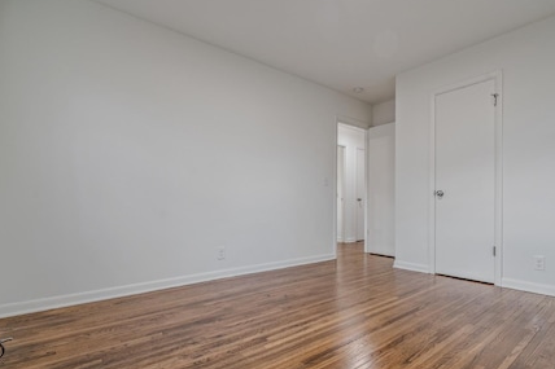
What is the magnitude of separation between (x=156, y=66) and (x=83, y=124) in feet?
2.90

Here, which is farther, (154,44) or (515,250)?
(154,44)

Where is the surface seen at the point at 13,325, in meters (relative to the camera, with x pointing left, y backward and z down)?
(1.79, -2.24, 1.00)

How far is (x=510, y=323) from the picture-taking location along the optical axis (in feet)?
5.98

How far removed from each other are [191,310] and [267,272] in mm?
1414

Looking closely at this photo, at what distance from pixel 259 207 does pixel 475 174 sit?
2.55 metres

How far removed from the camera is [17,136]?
2.63 metres

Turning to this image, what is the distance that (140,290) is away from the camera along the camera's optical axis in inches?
116

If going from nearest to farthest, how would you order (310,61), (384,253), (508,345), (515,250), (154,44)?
(508,345), (515,250), (154,44), (310,61), (384,253)

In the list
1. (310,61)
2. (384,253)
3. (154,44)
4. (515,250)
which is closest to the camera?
(515,250)

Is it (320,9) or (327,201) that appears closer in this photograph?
(320,9)

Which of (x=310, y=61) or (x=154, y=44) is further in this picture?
(x=310, y=61)

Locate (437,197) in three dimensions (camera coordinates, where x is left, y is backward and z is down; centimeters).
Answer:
(-197, -338, 17)

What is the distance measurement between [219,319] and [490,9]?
3505mm

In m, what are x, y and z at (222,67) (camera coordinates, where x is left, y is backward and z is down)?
(0.57, -3.67, -1.29)

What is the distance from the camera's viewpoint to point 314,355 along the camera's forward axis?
1.56 m

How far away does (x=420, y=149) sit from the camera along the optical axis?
3.61 metres

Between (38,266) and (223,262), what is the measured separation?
1.57 meters

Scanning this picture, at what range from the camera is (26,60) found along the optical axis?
2.72m

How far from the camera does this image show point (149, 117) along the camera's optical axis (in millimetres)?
3157

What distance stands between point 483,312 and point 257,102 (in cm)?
329

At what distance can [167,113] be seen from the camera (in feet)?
10.7

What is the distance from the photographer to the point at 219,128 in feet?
11.7
